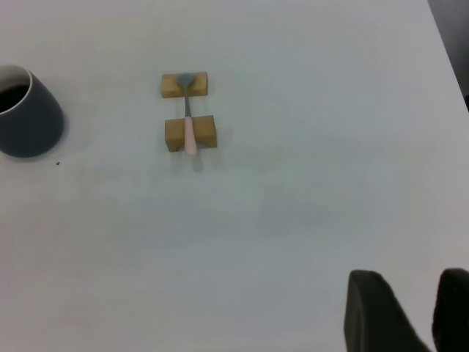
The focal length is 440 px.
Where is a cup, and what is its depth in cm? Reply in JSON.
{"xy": [27, 121], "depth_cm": 54.3}
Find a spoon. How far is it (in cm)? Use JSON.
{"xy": [187, 125], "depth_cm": 55.2}
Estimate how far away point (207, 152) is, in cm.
57.1
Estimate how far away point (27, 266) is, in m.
0.505
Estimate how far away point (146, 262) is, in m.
0.502
